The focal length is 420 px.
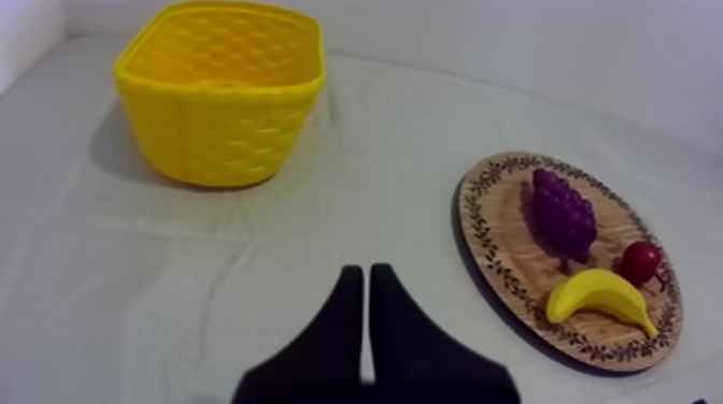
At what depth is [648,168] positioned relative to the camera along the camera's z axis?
67.3 centimetres

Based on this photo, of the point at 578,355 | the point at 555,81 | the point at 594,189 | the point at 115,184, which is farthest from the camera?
the point at 555,81

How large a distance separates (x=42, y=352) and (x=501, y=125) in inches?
25.71

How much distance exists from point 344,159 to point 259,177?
0.112 meters

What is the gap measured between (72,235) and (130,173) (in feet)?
0.314

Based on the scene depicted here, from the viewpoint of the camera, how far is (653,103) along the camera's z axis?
78.5 cm

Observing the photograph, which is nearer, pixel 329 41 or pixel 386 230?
pixel 386 230

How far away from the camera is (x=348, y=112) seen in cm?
54.8

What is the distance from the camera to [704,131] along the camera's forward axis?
0.847 m

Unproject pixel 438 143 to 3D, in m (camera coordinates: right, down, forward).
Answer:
(0.102, -0.081, 0.539)

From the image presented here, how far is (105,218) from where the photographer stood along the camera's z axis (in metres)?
0.331

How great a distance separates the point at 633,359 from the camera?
0.322m

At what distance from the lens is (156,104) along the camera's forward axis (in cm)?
30.2

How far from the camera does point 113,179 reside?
367 millimetres

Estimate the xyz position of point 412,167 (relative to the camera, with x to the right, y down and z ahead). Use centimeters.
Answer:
(6.0, -4.4, 48.6)

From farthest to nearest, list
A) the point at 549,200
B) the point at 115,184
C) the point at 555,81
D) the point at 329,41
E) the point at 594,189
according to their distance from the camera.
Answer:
1. the point at 555,81
2. the point at 329,41
3. the point at 594,189
4. the point at 549,200
5. the point at 115,184

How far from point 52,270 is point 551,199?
0.498 m

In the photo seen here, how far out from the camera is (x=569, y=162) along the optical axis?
1.953ft

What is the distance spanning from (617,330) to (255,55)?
528 millimetres

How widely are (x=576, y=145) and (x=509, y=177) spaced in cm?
25.2

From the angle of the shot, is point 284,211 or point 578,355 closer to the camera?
point 578,355

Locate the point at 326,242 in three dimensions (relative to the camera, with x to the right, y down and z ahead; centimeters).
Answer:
(-3.1, 3.3, 37.2)

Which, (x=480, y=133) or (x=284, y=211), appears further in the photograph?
(x=480, y=133)
